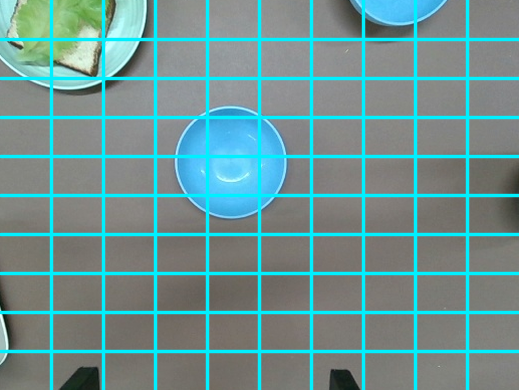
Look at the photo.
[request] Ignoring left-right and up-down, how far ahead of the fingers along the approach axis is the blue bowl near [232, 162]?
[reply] About 35.1 cm
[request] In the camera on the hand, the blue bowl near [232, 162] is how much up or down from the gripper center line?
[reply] 12.0 cm up
